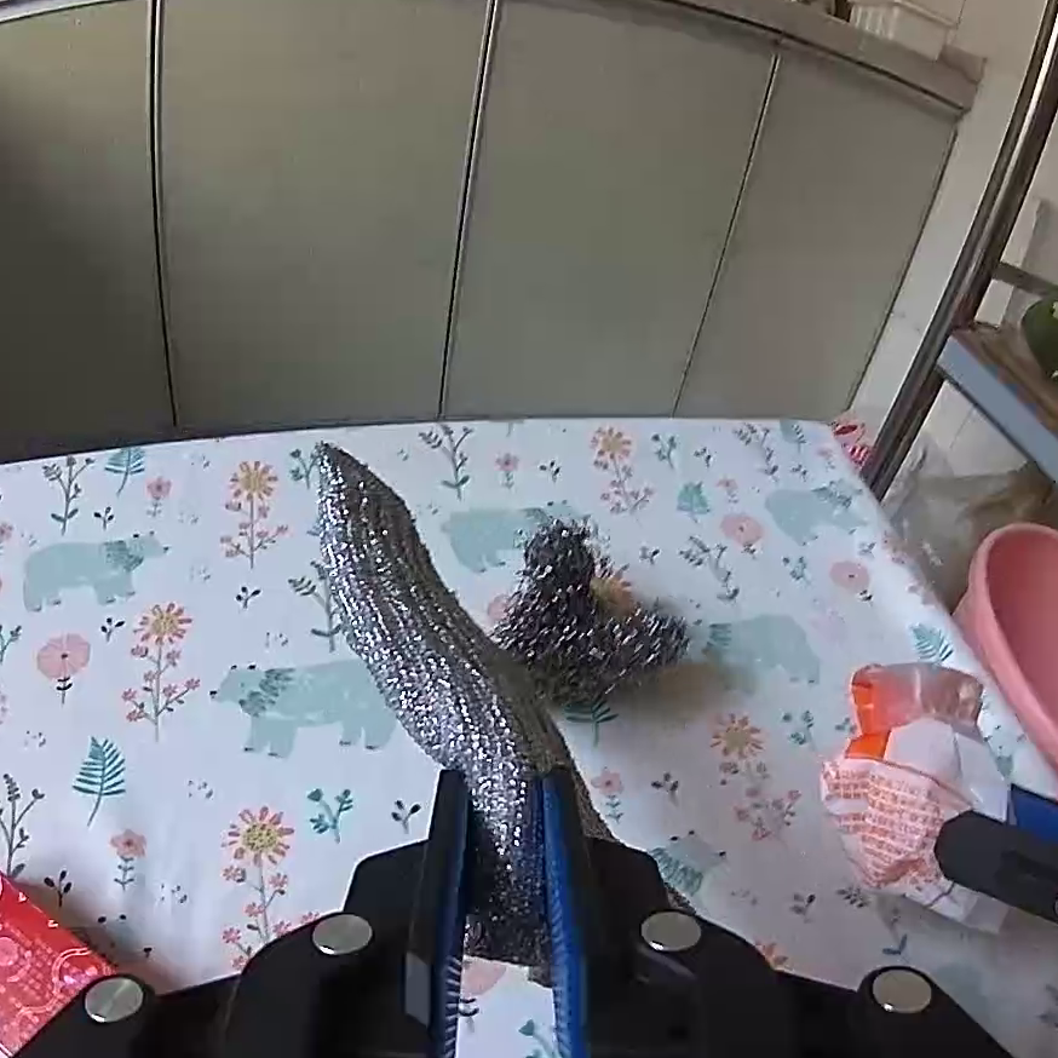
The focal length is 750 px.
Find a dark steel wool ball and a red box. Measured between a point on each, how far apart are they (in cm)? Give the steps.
Dark steel wool ball: at (587, 620), depth ≈ 25.5 cm
Red box: at (0, 947), depth ≈ 14.9 cm
Difference across the image ≈ 18.3 cm
Depth difference = 25.5 − 14.9 = 10.6 cm
Straight-line distance = √(difference across the image² + depth difference²) = √(18.3² + 10.6²) = 21.1 cm
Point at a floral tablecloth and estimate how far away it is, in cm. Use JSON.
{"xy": [55, 632], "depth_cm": 24.9}
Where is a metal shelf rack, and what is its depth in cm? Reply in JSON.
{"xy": [1011, 148], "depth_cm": 45.7}
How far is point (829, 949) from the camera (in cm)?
21.3
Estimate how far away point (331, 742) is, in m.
0.242
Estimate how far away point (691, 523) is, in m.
0.350
